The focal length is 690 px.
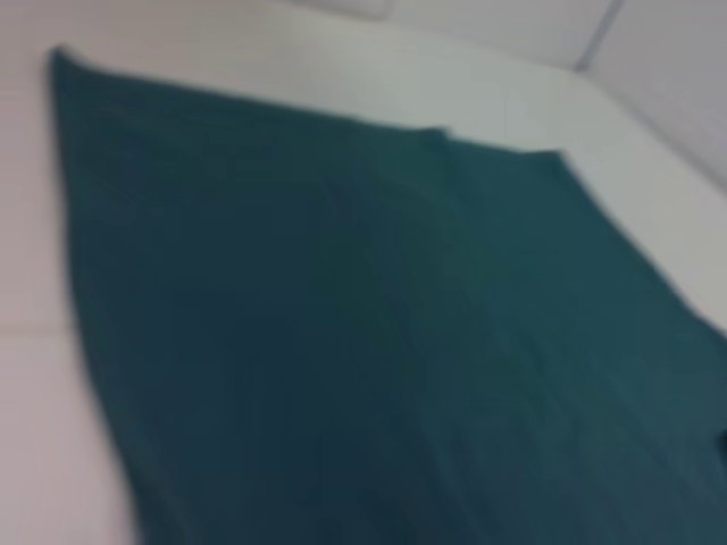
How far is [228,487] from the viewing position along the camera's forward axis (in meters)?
0.307

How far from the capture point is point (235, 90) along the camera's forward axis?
61.7cm

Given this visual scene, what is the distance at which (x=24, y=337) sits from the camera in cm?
33.2

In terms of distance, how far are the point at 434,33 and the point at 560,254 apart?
19.53 inches

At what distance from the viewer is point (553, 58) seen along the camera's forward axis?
1.098 m

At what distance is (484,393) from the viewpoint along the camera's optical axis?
16.63 inches

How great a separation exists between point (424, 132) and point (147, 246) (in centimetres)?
36.0

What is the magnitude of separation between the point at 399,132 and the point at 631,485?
38.8 centimetres

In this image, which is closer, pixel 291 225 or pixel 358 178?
pixel 291 225

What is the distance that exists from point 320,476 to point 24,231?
21.3 cm

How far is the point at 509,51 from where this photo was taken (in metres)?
1.052

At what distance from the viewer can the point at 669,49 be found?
100.7cm

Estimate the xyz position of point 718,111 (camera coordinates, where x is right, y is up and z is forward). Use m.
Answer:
(0.491, 0.225, 0.948)

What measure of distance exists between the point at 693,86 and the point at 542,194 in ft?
1.473

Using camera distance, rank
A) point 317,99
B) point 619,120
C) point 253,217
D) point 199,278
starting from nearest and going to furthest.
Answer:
1. point 199,278
2. point 253,217
3. point 317,99
4. point 619,120

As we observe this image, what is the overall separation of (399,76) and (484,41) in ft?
0.919

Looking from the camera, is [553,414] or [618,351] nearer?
[553,414]

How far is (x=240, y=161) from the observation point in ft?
1.709

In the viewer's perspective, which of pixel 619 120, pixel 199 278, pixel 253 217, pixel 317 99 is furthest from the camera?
pixel 619 120

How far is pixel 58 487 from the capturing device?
0.282 metres

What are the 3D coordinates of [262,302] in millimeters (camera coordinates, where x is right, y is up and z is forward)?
(-55, -15, 410)

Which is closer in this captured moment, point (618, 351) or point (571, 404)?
point (571, 404)

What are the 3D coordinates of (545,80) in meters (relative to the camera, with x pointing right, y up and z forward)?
(0.278, 0.289, 1.021)
